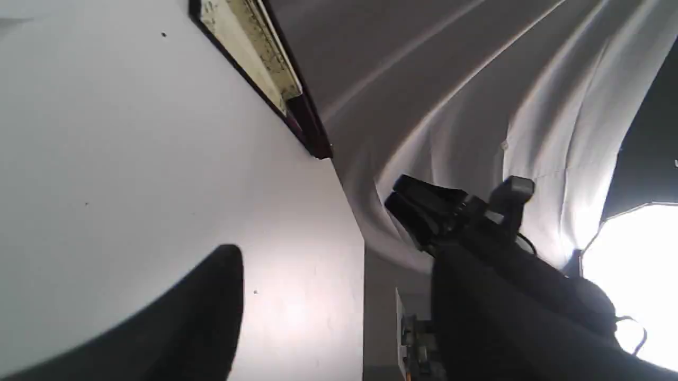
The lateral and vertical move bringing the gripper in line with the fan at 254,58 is 7.8 centimetres left and 0.4 centimetres up.
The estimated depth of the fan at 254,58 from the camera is 48.2 centimetres.
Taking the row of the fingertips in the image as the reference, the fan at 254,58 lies above it.
